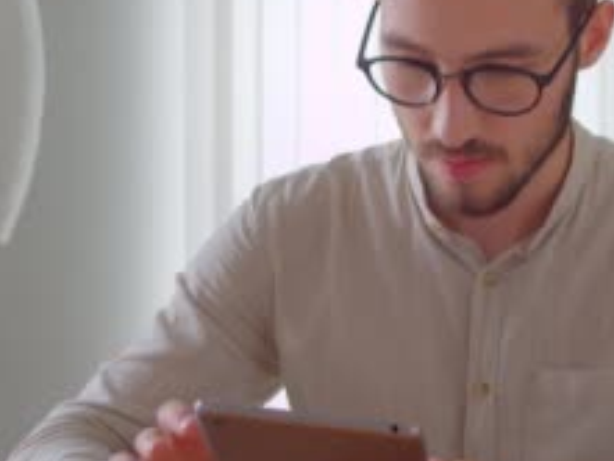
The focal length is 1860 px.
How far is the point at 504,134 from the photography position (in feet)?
5.72

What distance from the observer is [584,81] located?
4177mm

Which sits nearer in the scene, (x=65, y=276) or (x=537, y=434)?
(x=537, y=434)

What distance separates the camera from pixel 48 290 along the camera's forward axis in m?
3.65

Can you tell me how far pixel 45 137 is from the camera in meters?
3.65

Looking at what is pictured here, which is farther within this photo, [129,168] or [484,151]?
[129,168]

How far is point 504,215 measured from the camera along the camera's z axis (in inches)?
74.5

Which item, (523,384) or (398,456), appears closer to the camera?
(398,456)

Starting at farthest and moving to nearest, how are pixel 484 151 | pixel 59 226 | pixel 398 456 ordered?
pixel 59 226 > pixel 484 151 > pixel 398 456

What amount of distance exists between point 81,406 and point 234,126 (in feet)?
6.51

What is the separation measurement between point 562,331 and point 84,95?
1985 mm

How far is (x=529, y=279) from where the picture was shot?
186 cm

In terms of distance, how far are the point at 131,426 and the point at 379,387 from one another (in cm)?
25

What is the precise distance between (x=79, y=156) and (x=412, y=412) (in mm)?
1885

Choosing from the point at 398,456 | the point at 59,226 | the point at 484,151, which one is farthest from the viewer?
the point at 59,226

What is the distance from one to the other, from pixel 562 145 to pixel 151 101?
1933 mm

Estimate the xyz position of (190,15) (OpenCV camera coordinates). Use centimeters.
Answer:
(-23, -43, 376)

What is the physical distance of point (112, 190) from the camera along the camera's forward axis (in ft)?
12.2

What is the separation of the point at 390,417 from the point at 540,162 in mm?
309

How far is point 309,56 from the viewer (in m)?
3.85

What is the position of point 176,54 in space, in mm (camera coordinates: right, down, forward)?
(-260, -353, 3754)

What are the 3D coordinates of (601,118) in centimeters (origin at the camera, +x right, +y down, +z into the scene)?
(67, -26, 422)

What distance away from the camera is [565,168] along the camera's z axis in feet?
6.24
